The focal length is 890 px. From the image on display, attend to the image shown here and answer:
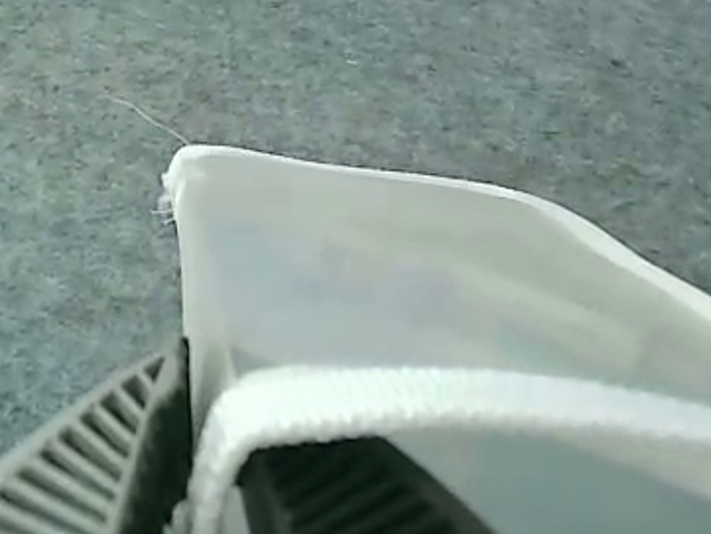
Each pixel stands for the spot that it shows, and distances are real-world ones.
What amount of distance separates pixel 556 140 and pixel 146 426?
0.287m

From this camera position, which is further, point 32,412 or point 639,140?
point 639,140

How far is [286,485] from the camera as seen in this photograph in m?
0.105

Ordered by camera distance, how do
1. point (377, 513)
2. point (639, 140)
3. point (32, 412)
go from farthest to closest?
point (639, 140)
point (32, 412)
point (377, 513)

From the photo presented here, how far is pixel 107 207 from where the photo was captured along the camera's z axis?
0.315 m

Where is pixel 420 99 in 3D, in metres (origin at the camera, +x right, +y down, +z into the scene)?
(0.027, -0.070, 0.374)

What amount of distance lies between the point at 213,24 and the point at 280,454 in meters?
0.306

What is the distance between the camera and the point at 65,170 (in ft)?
1.058

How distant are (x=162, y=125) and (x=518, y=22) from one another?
0.170 metres

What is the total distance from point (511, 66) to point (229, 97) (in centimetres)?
12.4

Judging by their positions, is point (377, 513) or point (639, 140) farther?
point (639, 140)

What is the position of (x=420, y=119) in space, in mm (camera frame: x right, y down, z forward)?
(27, -61, 368)

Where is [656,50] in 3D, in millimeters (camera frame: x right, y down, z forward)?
(133, -96, 402)

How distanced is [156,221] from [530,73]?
177 mm

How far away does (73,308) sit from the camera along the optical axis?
0.948 feet

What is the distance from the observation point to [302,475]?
0.106 m

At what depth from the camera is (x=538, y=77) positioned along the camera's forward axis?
1.269 feet

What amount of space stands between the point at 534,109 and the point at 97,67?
183mm

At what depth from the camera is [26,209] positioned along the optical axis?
1.020 feet

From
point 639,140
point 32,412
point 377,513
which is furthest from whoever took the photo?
point 639,140

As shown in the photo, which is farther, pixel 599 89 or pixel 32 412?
pixel 599 89

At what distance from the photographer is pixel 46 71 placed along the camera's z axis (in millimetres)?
352

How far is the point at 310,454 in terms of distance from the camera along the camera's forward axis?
0.110 meters
